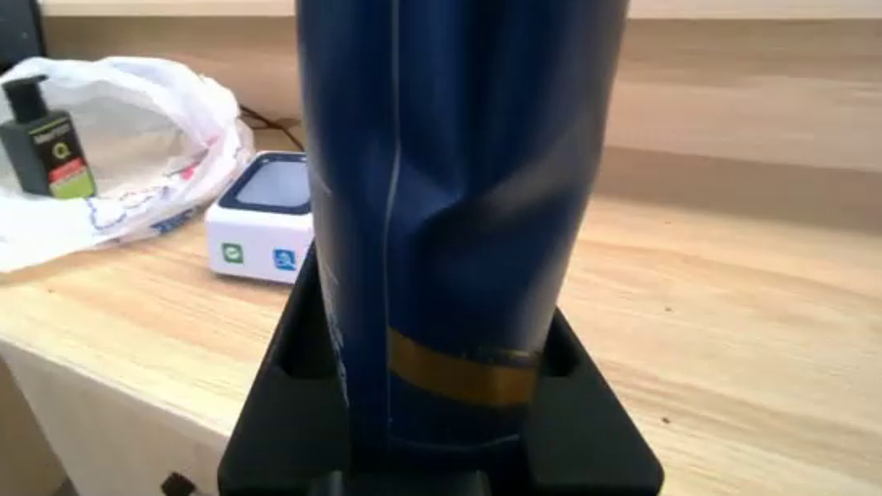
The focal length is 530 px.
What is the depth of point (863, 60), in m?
0.460
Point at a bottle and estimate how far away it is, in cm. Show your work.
Pixel: (39, 135)
Endpoints: (6, 155), (73, 129)
Span in the image = sqrt((73 - 6)^2 + (155 - 129)^2) = 72 px
Real span ≈ 7.0 cm
Distance = focal length * real span / span in the image = 530 * 7.0 / 72 = 51.5 cm
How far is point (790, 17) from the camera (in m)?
0.421
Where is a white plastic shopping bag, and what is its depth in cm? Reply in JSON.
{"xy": [166, 136], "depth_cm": 67.5}
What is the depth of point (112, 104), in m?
0.648
